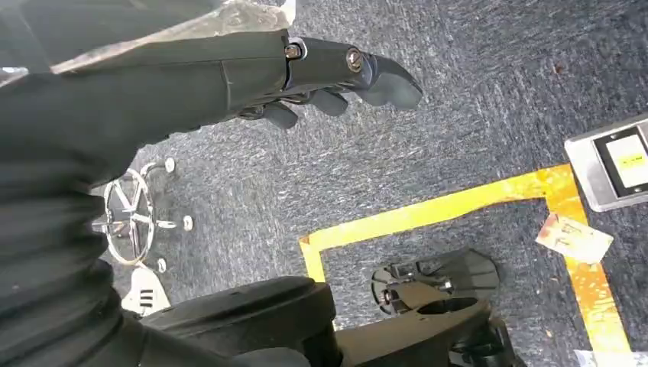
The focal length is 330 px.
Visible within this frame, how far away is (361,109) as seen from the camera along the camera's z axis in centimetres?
69.2

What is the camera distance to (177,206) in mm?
1001

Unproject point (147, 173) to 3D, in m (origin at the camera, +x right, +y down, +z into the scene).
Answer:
(-0.612, -0.041, 1.094)

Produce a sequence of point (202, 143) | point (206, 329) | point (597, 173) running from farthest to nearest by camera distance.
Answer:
point (202, 143) → point (597, 173) → point (206, 329)

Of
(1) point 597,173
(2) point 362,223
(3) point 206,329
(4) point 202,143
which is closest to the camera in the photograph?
(3) point 206,329

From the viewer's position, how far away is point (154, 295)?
104.2 cm

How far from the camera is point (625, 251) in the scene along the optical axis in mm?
467

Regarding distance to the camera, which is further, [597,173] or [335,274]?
[335,274]

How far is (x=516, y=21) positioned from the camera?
54.7 cm

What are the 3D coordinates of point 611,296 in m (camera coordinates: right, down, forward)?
(0.412, 0.162, 0.472)

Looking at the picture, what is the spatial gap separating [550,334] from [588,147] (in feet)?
0.969

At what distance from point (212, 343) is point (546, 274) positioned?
0.552 metres

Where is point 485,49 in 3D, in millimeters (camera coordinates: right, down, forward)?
(273, -239, 570)

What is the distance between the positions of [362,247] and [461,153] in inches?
10.51

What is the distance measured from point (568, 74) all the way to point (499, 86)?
0.322 feet

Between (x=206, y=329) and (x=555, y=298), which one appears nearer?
(x=206, y=329)

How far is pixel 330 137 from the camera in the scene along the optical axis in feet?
2.392

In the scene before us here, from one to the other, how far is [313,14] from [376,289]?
63.2 cm

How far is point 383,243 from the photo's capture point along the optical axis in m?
0.655

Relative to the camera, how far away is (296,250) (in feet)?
2.514

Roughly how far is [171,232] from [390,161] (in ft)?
2.413

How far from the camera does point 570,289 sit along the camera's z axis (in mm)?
497

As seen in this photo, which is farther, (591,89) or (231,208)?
(231,208)
